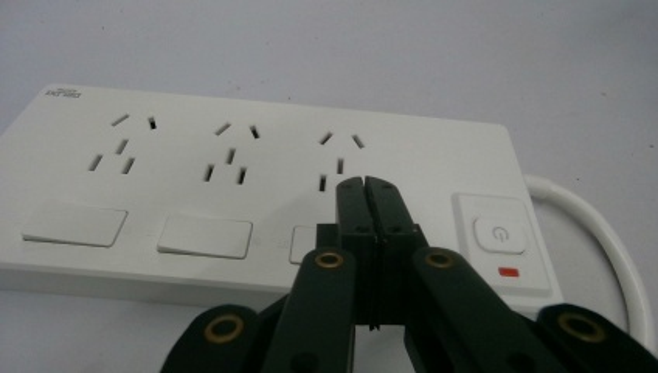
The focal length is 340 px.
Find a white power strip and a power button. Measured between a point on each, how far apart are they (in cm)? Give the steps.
White power strip: at (168, 196), depth ≈ 12.2 cm
Power button: at (498, 232), depth ≈ 12.1 cm
Difference in the image plane ≈ 12.0 cm
Depth difference = 12.2 - 12.1 = 0.1 cm
Straight-line distance = √(difference in the image plane² + depth difference²) = √(12.0² + 0.1²) = 12.0 cm
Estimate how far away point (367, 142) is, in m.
0.143
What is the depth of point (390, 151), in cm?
14.1
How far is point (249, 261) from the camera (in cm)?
11.0
